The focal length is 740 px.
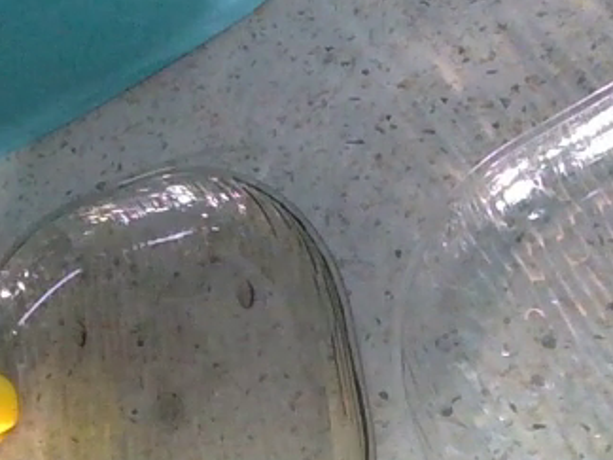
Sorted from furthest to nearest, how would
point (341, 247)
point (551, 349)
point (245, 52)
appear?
point (245, 52), point (341, 247), point (551, 349)

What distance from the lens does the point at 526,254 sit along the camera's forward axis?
201mm

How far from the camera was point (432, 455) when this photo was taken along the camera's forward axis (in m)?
0.199

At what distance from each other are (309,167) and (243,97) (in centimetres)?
3.7

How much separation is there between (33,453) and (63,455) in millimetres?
14

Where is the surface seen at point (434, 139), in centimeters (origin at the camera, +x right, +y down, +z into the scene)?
(3.7, -2.6, 21.9)

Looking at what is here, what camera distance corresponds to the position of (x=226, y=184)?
9.56 inches

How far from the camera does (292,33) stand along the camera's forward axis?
0.246m

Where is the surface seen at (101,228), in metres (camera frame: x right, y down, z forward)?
(-0.073, -0.001, 0.258)

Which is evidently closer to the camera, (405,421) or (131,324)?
(405,421)

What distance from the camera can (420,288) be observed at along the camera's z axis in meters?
0.210

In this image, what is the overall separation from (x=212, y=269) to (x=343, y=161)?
5.4cm

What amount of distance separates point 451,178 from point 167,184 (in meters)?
0.097

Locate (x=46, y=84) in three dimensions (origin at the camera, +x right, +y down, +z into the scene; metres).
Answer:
(-0.088, -0.049, 0.244)

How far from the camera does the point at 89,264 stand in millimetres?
256

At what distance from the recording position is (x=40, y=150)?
11.02 inches

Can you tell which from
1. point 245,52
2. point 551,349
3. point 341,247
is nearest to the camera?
point 551,349

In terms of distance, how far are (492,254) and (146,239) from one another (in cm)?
11.4

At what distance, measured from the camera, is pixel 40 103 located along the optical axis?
25.1 cm

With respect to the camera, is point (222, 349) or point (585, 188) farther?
point (222, 349)

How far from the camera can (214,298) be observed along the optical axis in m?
0.234

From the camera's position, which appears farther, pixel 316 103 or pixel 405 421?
pixel 316 103

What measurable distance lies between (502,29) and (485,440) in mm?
115
